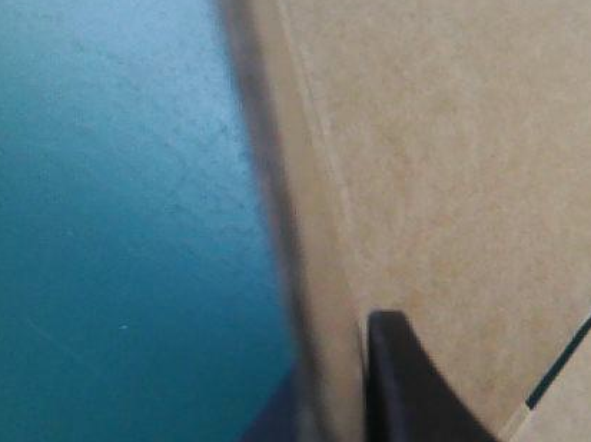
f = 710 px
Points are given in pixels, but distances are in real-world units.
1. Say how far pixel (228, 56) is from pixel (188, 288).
roughly 102 millimetres
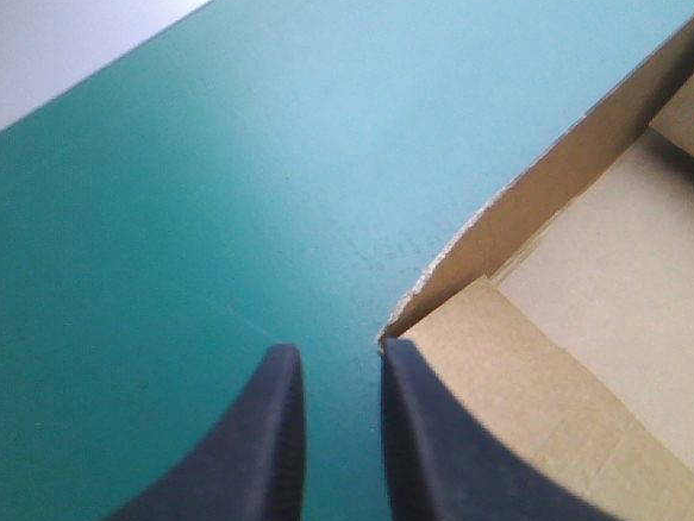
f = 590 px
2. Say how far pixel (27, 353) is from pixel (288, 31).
roughly 326 millimetres
